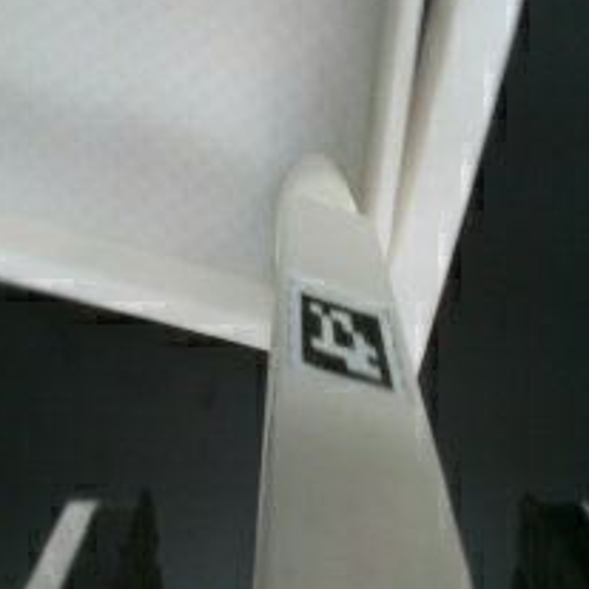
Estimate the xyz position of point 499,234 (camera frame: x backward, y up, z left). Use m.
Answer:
(-0.199, 0.015, -0.091)

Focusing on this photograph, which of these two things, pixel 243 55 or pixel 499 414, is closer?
pixel 243 55

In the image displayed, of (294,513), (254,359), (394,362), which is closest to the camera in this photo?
(294,513)

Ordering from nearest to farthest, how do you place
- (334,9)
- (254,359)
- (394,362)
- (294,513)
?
(294,513), (394,362), (334,9), (254,359)

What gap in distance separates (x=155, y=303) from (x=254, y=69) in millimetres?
66

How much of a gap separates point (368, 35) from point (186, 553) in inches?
6.35

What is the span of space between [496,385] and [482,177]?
0.059 m

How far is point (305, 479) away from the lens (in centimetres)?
6.6

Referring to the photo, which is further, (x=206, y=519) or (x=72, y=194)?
(x=206, y=519)

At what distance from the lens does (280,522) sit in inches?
2.39

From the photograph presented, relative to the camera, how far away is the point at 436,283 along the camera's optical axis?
0.562 ft

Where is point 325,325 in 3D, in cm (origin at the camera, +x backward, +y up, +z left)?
(-10.7, -0.4, -0.8)

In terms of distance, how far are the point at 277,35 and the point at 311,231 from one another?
0.261ft

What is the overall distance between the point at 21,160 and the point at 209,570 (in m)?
0.134

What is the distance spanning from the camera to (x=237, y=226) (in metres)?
0.193

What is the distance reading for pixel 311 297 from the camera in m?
0.113

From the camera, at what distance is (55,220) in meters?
0.189

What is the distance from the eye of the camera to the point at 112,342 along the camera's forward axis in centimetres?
20.2

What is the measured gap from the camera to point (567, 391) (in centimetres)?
21.6

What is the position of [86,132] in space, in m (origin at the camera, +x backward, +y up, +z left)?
(-0.183, 0.037, 0.083)

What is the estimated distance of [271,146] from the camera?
0.613ft

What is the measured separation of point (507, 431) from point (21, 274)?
22.1cm

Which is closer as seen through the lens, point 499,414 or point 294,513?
point 294,513
